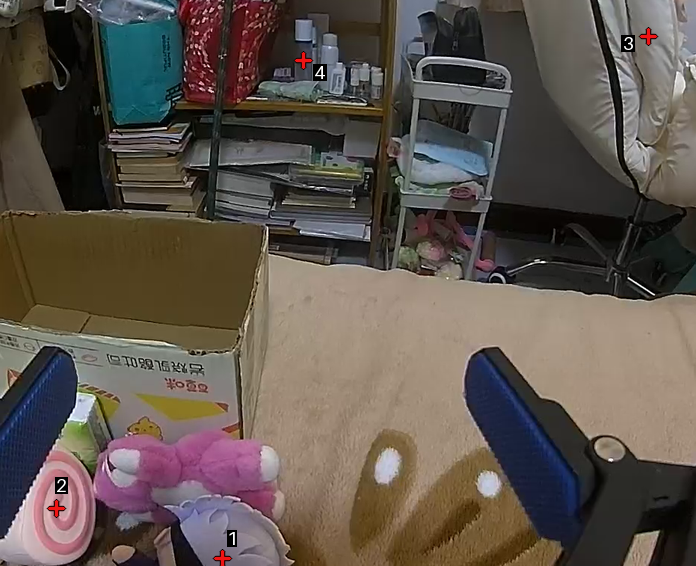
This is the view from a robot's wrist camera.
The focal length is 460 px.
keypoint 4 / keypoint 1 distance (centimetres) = 102.9
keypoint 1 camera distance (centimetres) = 20.0
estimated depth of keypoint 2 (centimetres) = 20.3
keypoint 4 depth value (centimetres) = 98.9
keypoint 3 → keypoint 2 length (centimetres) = 84.1
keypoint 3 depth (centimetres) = 50.8
